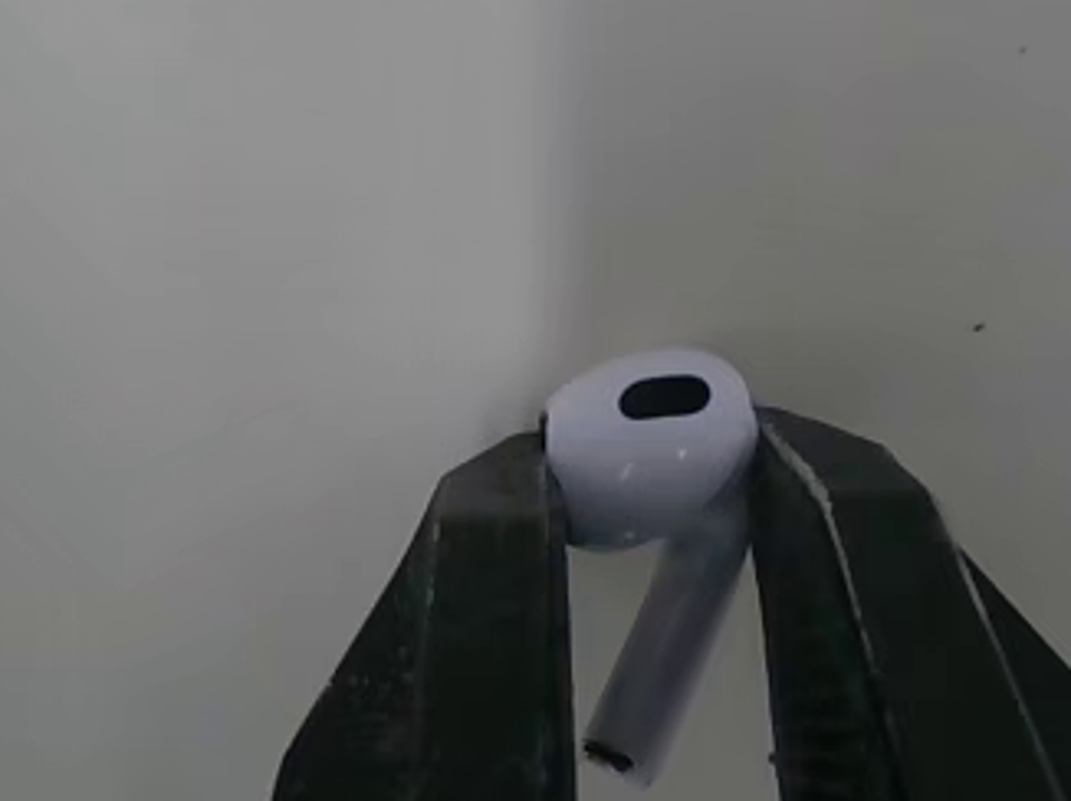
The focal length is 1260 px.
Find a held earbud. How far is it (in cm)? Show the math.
Pixel: (648, 451)
Opposite edges: (641, 355), (685, 707)
Span in pixels = √((685 - 641)² + (707 - 355)²) = 355 px
Actual span ≈ 2.8 cm
Depth = focal length × actual span / span in pixels = 1260 × 2.8 / 355 = 9.9 cm
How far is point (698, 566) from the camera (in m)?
0.09
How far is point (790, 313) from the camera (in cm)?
10.5
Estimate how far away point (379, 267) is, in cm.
10.3
